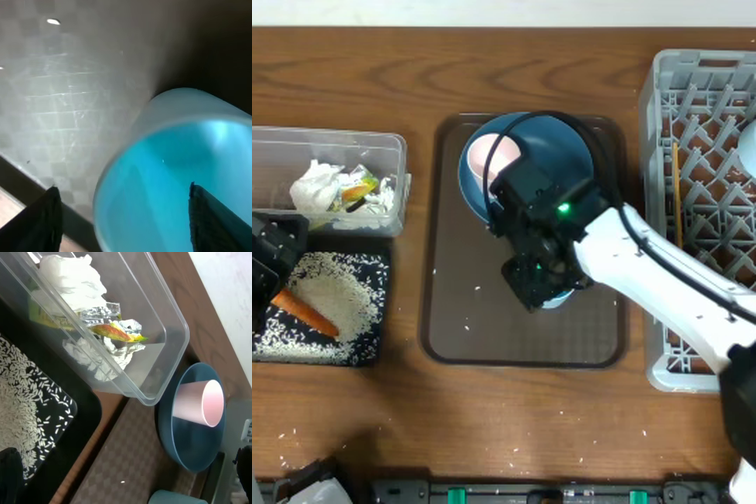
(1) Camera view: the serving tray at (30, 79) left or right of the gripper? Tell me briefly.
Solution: Left, no doubt.
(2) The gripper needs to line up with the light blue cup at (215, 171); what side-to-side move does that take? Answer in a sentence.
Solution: My estimate is 0.059 m to the right.
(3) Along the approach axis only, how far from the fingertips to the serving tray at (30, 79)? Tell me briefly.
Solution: 0.088 m from the fingertips.
